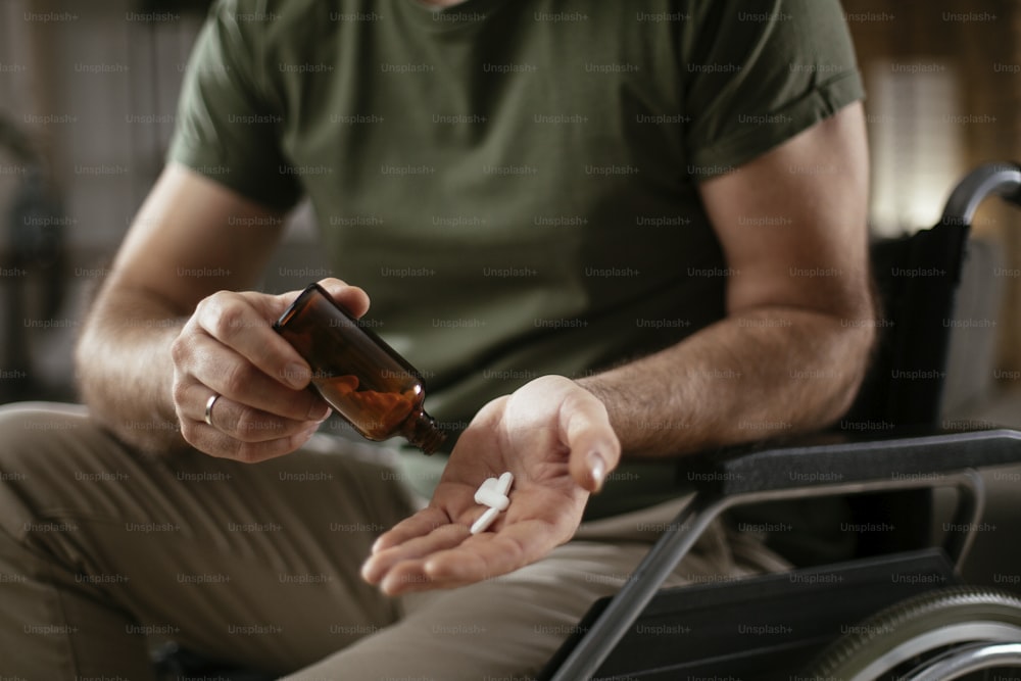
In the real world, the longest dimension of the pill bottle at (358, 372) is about 9.0 centimeters.
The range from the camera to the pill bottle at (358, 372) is 63.5 centimeters.
